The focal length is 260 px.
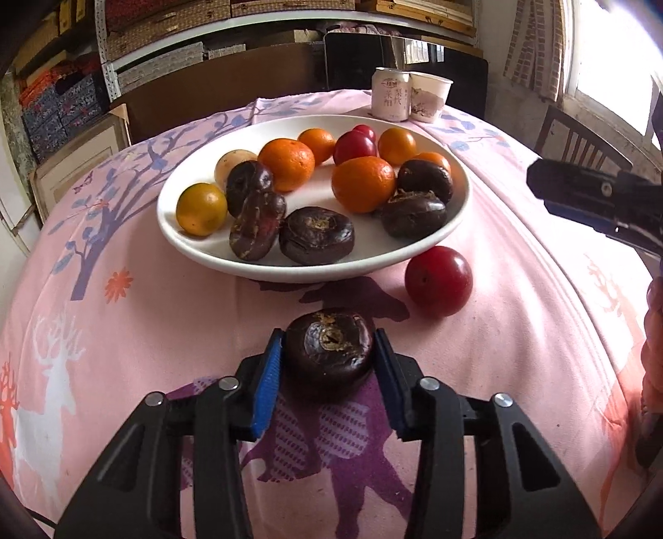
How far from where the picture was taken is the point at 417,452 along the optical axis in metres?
0.091

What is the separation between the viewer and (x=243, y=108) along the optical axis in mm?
395

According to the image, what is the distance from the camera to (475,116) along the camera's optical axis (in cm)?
107.0

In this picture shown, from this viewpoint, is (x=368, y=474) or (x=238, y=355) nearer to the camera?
(x=368, y=474)

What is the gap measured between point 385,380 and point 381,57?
272.9 centimetres

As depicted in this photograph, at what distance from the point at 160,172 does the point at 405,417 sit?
1.198 feet

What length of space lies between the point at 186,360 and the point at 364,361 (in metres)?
0.096

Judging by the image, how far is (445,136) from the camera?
12.11 inches

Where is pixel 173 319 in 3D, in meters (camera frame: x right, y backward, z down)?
(-0.095, -0.135, 0.029)

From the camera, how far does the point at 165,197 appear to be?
0.534ft

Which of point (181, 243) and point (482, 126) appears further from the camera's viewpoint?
point (482, 126)

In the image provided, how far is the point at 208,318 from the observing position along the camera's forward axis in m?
0.137

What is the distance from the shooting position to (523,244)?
0.169 meters

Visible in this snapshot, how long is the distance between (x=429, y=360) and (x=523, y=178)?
10.99 inches

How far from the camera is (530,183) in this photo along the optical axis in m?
0.080

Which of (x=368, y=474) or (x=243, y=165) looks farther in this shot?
(x=243, y=165)

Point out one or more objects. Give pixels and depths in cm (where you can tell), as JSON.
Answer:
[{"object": "white plate", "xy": [414, 248], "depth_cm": 11.6}, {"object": "dark brown water chestnut", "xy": [329, 346]}, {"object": "paper cup", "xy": [429, 97], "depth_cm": 31.3}, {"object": "drink can", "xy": [388, 94], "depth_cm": 31.4}, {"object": "pink tablecloth", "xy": [519, 331], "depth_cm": 12.4}]

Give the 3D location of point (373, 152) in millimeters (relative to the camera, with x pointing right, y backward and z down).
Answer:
(40, -203, -106)
